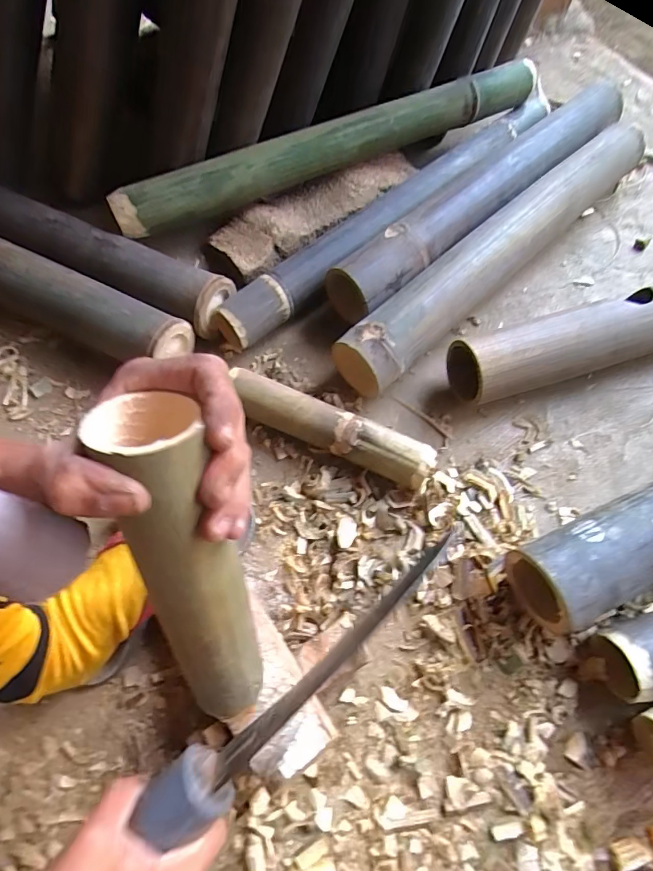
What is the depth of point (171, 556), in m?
0.234
